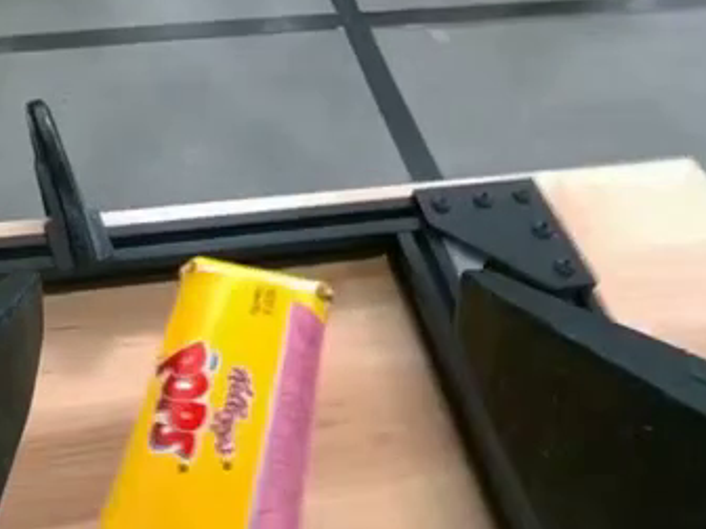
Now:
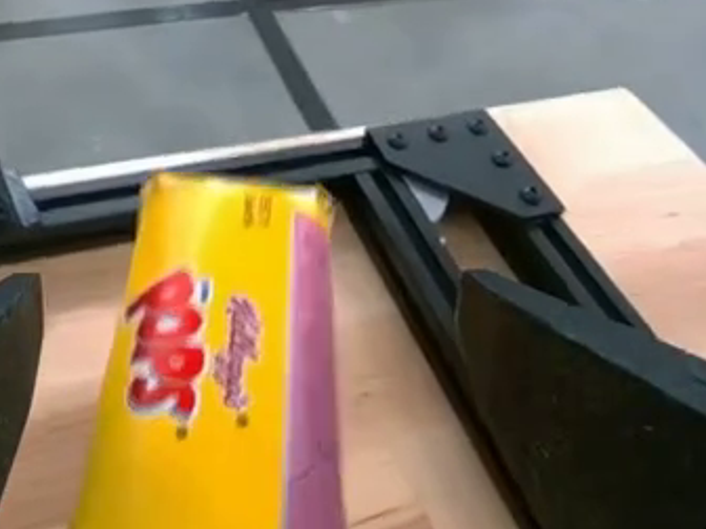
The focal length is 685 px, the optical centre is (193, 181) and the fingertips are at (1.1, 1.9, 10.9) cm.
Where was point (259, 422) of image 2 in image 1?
[240, 468]
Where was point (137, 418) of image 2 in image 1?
[153, 453]
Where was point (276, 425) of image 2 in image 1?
[251, 471]
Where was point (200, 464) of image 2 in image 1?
[193, 494]
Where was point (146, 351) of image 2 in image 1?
[166, 403]
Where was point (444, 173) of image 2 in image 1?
[482, 239]
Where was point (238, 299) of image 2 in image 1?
[239, 369]
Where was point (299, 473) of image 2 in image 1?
[264, 510]
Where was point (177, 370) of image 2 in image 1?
[186, 421]
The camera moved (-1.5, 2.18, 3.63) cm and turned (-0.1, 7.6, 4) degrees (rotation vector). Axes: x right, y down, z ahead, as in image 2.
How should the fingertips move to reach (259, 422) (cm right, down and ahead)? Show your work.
Same point in image 1: (240, 468)
Lens distortion: small
Corrected for the turn = (240, 468) rotated by (0.1, -7.6, -4) degrees = (169, 465)
Disparity in x = 169 - 259 = -90 px
Pixels from centre = 169 - 193 = -24 px
Depth = (focal length * move right - pixels from centre * move ahead) / disparity = (685 * (-1.5) - (-24) * 3.63) / (-90) = (-1027.5 - (-87.12)) / (-90) = -940.38 / (-90) = 10.4 cm
Right of the camera = (x - centre x) * depth / focal length = (259 - 193) * 10.4 / 685 = 1.0 cm
Down from the camera = (y - centre y) * depth / focal length = (422 - 181) * 10.4 / 685 = 3.7 cm
From the fingertips = (right, down, depth) - fingertips = (1.0, 3.7, 10.4) - (1.1, 1.9, 10.9) = (-0.1, 1.8, -0.5) cm
Between the fingers? maybe
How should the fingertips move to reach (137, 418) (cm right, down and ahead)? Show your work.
Same point in image 1: (153, 453)
Lens distortion: small
Corrected for the turn = (153, 453) rotated by (0.1, -7.6, -4) degrees = (80, 461)
Disparity in x = 80 - 137 = -57 px
Pixels from centre = 80 - 193 = -113 px
Depth = (focal length * move right - pixels from centre * move ahead) / disparity = (685 * (-1.5) - (-113) * 3.63) / (-57) = (-1027.5 - (-410.19)) / (-57) = -617.31 / (-57) = 10.8 cm
Right of the camera = (x - centre x) * depth / focal length = (137 - 193) * 10.8 / 685 = -0.9 cm
Down from the camera = (y - centre y) * depth / focal length = (418 - 181) * 10.8 / 685 = 3.7 cm
From the fingertips = (right, down, depth) - fingertips = (-0.9, 3.7, 10.8) - (1.1, 1.9, 10.9) = (-2.0, 1.8, -0.1) cm
Between the fingers? no
